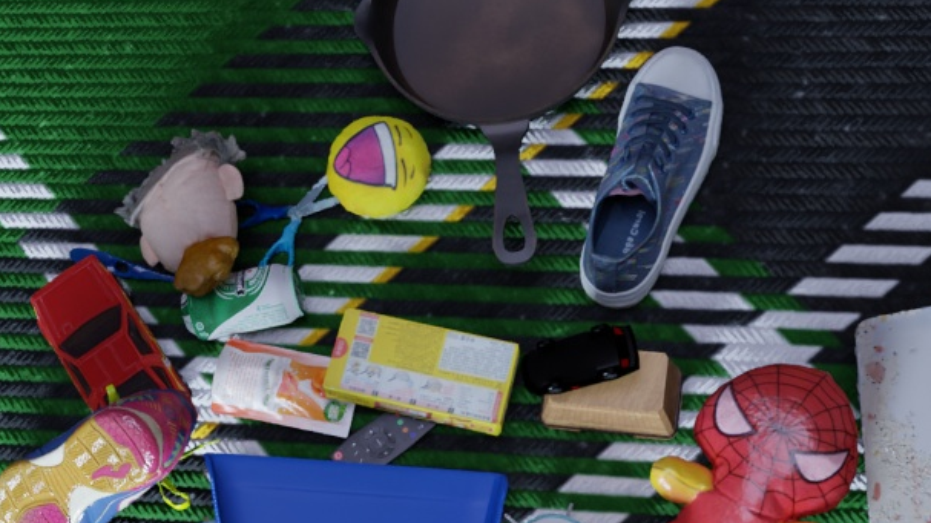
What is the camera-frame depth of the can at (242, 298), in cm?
121.5
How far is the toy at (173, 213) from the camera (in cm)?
121.6
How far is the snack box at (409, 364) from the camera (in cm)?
117.1
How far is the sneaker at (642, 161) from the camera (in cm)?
116.6
